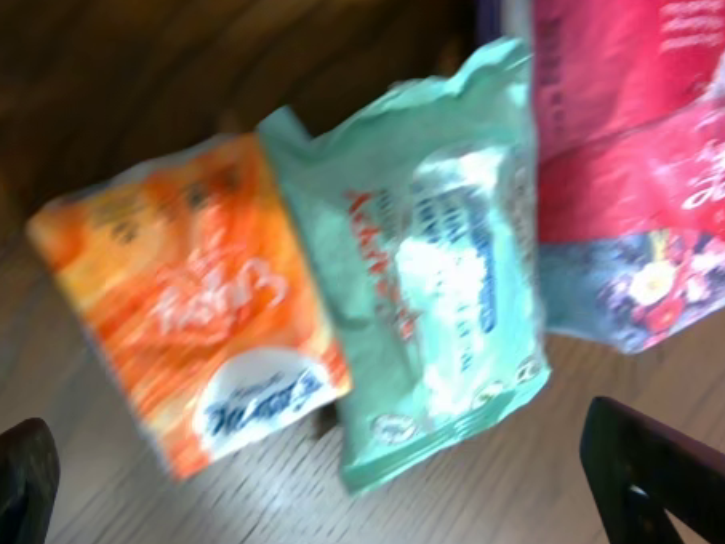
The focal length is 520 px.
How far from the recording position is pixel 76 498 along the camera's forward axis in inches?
5.50

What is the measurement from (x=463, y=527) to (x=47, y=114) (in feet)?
0.711

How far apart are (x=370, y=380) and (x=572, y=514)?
0.582ft

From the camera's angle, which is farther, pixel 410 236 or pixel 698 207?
pixel 698 207

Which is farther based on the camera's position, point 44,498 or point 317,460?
point 317,460

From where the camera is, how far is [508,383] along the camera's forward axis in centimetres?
16.4

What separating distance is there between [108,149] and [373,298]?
0.078 m

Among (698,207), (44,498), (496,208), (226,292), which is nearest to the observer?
(44,498)

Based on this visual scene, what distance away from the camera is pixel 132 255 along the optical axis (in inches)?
4.23

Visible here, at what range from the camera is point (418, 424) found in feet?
0.503

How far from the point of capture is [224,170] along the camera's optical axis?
112 millimetres

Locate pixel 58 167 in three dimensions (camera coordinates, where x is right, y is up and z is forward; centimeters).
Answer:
(-7.6, 2.6, 12.1)

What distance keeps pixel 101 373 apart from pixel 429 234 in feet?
0.316

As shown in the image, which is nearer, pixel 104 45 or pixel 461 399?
pixel 104 45

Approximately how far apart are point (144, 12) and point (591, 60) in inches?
4.72

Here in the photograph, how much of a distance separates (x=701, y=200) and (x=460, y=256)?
84mm

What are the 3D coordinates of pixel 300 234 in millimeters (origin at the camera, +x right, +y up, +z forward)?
(-15, 9, 125)

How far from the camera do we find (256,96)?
0.143 meters

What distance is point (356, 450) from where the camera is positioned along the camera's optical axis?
5.95 inches

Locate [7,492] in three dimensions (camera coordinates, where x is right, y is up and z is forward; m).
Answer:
(-0.056, -0.035, 0.076)

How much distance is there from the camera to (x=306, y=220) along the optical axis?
125 mm

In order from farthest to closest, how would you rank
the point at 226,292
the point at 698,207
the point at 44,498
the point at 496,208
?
1. the point at 698,207
2. the point at 496,208
3. the point at 226,292
4. the point at 44,498

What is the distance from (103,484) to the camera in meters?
0.143
